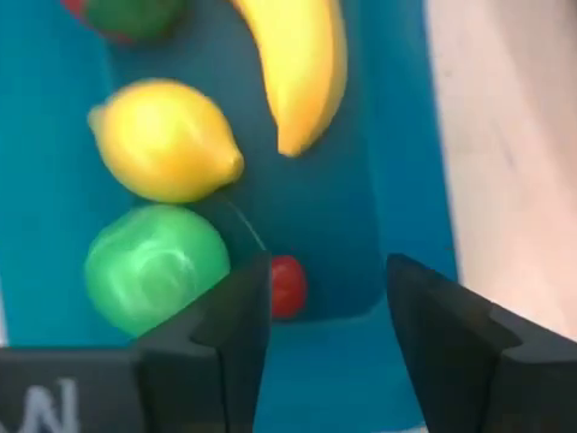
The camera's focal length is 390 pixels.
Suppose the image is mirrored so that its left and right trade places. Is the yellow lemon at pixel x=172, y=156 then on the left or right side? Right.
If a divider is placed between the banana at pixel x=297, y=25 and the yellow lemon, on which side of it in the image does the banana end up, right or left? Right.
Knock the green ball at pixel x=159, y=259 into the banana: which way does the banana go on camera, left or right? Right.
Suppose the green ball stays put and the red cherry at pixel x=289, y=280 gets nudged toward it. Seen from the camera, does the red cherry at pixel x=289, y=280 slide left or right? Left.
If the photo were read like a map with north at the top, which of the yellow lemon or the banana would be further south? The yellow lemon.
